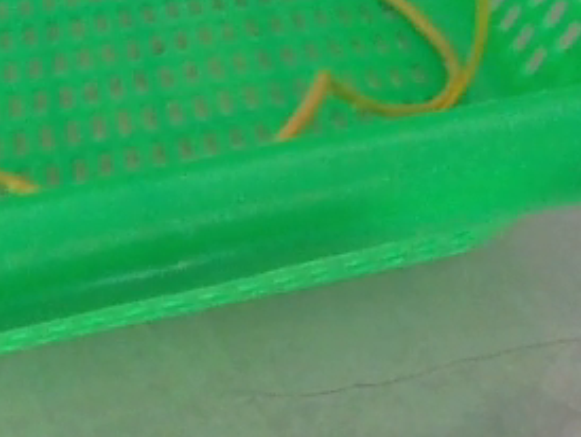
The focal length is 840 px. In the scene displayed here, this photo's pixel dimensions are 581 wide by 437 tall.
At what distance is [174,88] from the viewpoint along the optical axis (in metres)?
0.215

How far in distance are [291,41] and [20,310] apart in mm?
151

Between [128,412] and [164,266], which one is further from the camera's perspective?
[128,412]

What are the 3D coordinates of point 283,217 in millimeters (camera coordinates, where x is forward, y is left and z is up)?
(96, 1, 0)

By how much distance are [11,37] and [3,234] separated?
0.146 meters

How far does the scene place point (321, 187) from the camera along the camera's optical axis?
3.83 inches

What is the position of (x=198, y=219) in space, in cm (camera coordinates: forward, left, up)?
(9.3, 1.0, 0.0)

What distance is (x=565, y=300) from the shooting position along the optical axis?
20.0cm

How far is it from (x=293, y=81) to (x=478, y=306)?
2.85 inches

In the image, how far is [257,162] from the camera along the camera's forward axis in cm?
9.7

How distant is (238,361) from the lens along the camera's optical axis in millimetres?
185

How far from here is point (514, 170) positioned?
0.337ft

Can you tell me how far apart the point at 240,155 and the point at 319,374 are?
0.320 ft

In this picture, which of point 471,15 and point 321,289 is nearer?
point 321,289

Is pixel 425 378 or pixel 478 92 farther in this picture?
pixel 478 92

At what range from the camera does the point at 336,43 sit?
22.7 centimetres

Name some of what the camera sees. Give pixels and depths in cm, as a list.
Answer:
- green basket [153, 240]: 9.2 cm

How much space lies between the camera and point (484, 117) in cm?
10.4
